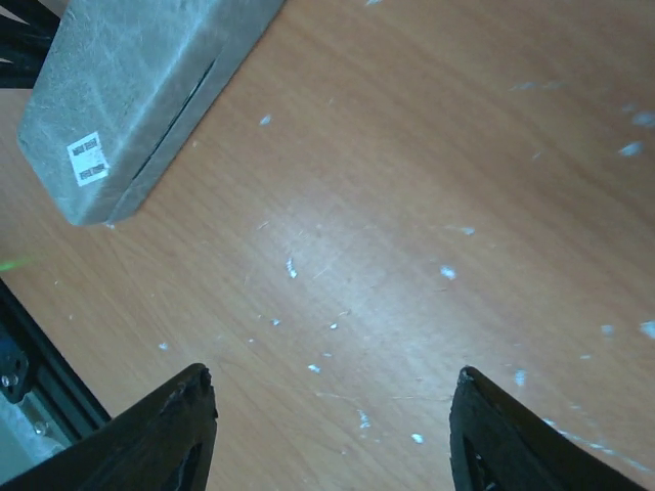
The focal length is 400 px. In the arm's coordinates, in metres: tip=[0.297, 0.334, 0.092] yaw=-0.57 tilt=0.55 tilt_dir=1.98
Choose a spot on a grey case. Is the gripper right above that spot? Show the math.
Grey case: at (135, 71)
Spot straight below the gripper: (421, 289)
Gap right in the picture ≈ -0.110 m
Gap up in the picture ≈ 0.090 m
Picture right, in the arm's axes = (cos(yaw), sin(yaw)) = (cos(-0.57), sin(-0.57)) = (0.842, -0.540)
Picture up, in the arm's axes = (-sin(yaw), cos(yaw)) = (0.540, 0.842)
Move = gap right × picture right + gap up × picture up = -0.110 × (0.842, -0.540) + 0.090 × (0.540, 0.842) = (-0.044, 0.135) m
Goal = tip + move = (0.297, 0.334) + (-0.044, 0.135) = (0.253, 0.469) m
Distance to move = √((-0.044)² + 0.135²) = 0.142 m
Lined up (within 0.02 m)? 0.142 ≥ 0.02, so no
